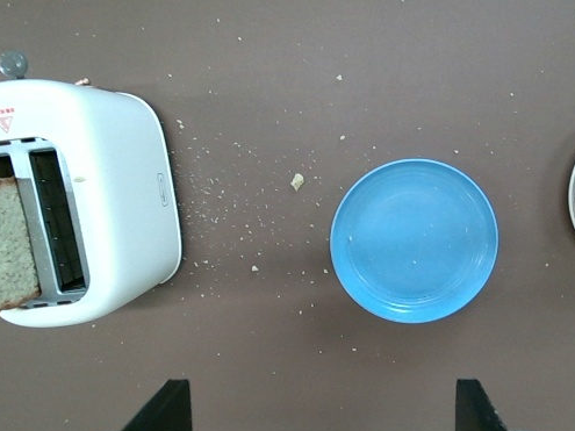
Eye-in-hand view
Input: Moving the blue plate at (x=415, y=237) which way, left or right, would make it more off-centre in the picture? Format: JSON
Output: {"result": "right"}
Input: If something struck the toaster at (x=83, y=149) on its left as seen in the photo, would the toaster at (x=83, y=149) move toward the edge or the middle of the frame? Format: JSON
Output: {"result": "the middle"}
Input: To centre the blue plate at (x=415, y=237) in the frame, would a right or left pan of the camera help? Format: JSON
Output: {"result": "right"}
